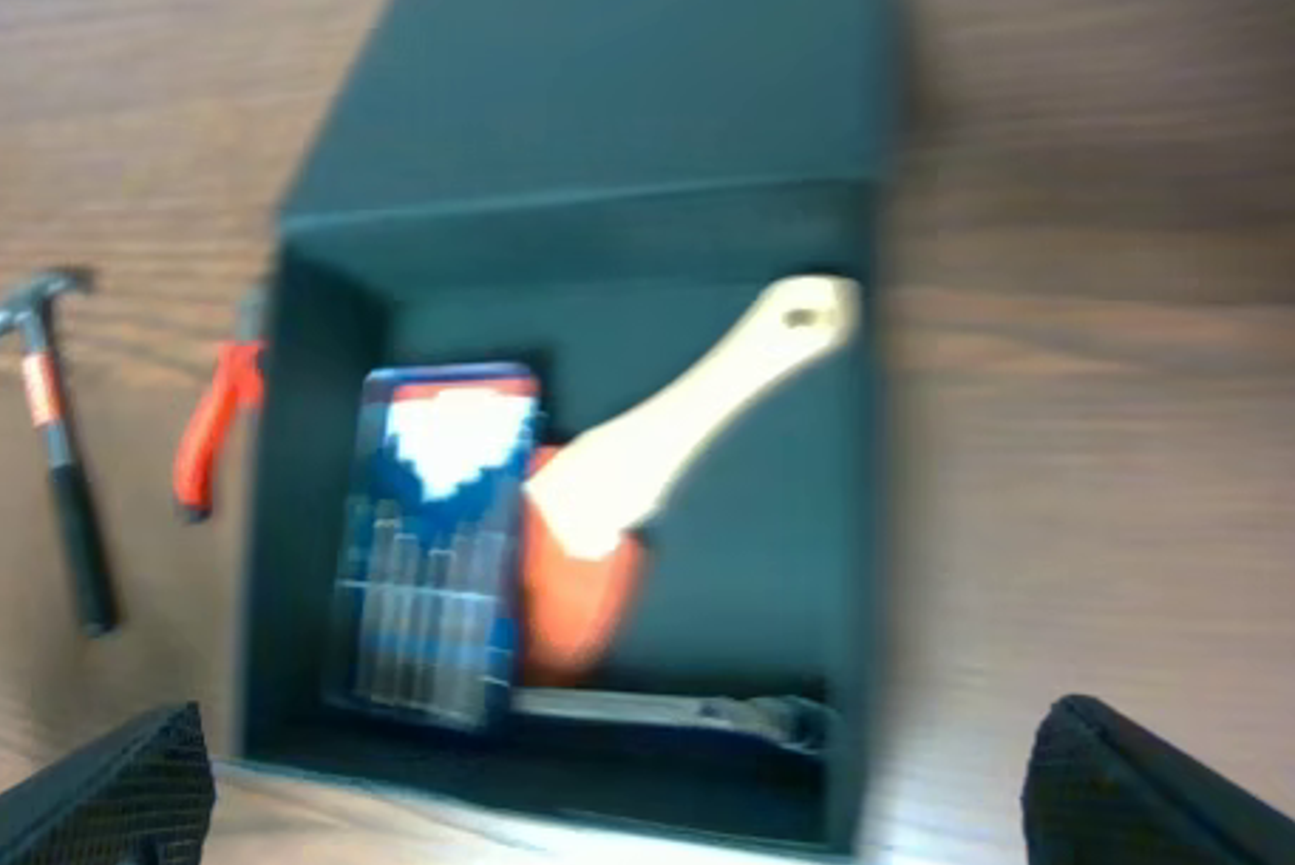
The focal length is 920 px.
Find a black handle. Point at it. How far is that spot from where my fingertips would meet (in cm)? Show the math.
Where the fingertips would meet: at (564, 782), depth ≈ 9.5 cm
Black handle: at (86, 562), depth ≈ 41.7 cm
Forward = object depth - fingertip depth = 41.7 - 9.5 = 32.2 cm
Right of the fingertips ≈ -21.9 cm
Down from the fingertips ≈ 1.9 cm
Straight-line distance = √(forward² + right² + down²) = √(32.2² + (-21.9)² + 1.9²) = 39.0 cm
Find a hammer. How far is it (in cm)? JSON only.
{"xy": [24, 310], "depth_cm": 45.2}
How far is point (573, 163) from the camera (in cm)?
29.0
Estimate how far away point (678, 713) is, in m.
0.32
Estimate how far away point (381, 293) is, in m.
0.38
